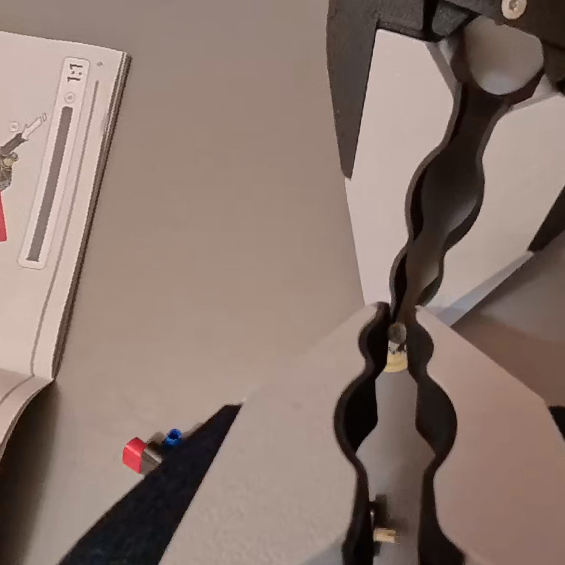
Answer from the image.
Please tell me the depth of point (469, 559) as seen from the camera. (in inches) Tell me briefly. -> Its depth is about 2.3in.
So how far away from us is point (302, 208) in this picture? (in inches) Tell me briefly. -> 8.6in or so.
the depth at point (147, 387)? (in inches) Tell me briefly. -> Somewhere near 8.4in.
